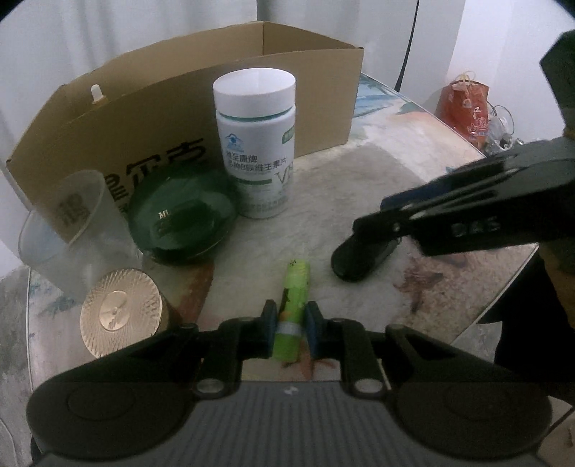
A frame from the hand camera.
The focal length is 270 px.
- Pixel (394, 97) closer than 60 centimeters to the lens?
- Yes.
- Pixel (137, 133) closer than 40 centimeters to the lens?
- Yes.
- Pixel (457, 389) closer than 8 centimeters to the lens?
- Yes.
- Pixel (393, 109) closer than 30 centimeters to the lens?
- No.
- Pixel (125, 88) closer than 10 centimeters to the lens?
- No.
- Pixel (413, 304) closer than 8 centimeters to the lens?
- No.
